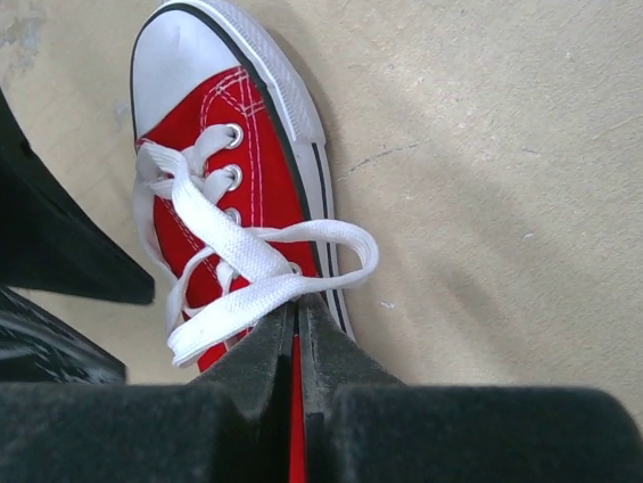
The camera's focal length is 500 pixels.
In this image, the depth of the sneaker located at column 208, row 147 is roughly 0.181 m.
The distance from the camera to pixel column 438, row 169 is 0.188 m.
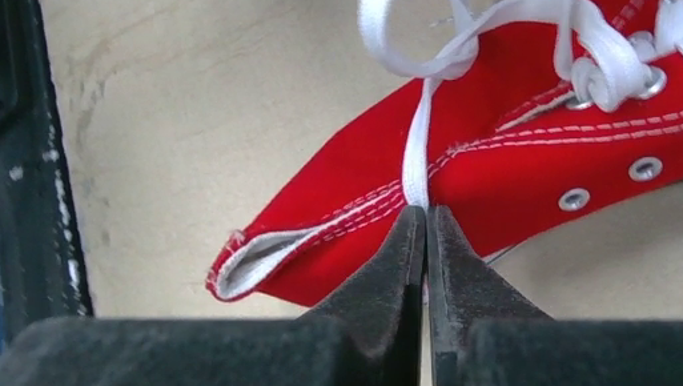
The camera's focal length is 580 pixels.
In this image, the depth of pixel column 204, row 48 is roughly 0.301 m.
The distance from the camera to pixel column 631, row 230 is 0.171 m.
